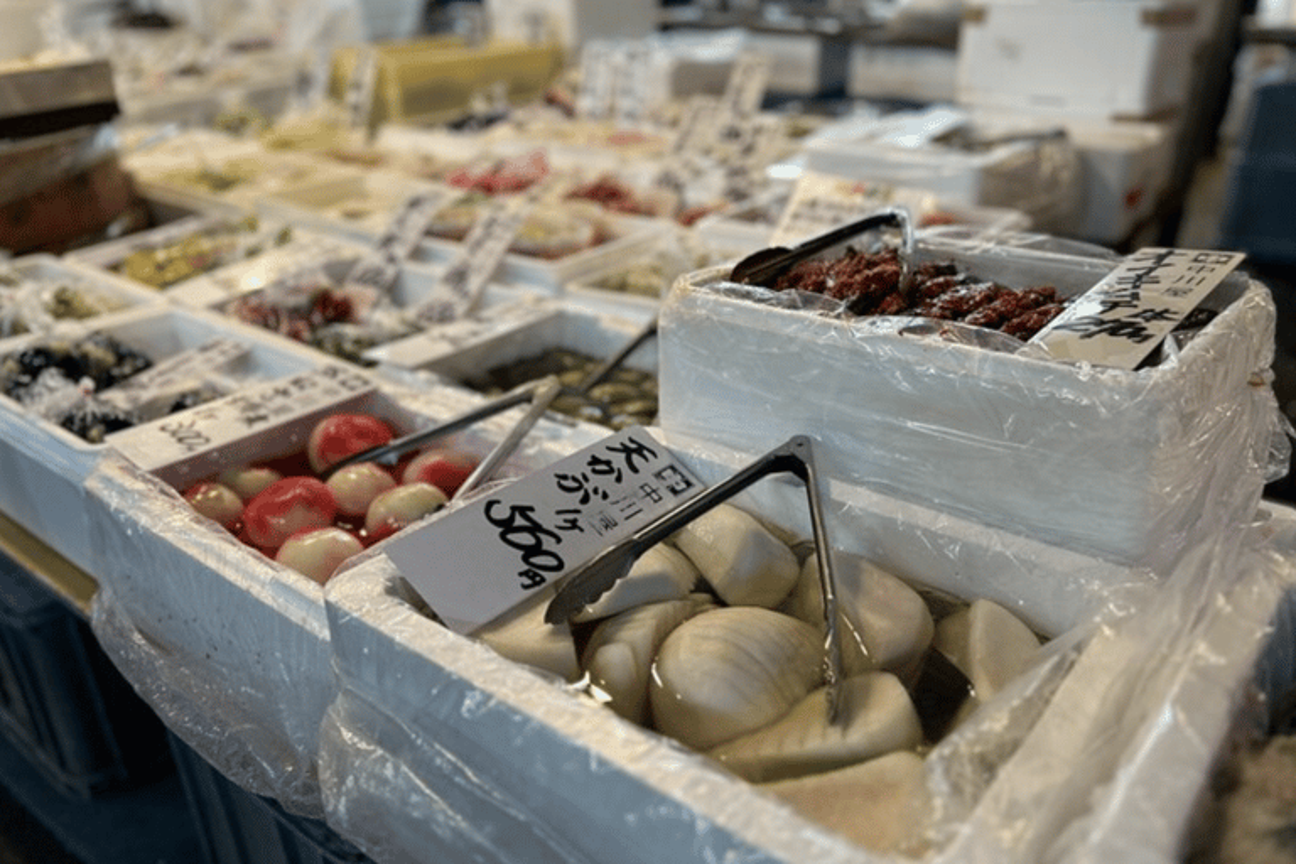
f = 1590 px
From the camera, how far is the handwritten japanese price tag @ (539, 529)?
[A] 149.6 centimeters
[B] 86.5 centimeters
B

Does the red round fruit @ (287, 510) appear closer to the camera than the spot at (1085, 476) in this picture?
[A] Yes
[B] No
B

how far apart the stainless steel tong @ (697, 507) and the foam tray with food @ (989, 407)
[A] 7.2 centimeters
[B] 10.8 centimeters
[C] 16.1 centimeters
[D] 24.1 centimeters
C

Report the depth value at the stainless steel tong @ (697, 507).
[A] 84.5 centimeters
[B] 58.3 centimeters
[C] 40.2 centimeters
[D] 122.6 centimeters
A

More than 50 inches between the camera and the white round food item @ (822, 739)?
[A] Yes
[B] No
B

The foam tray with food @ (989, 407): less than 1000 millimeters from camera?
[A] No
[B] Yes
B

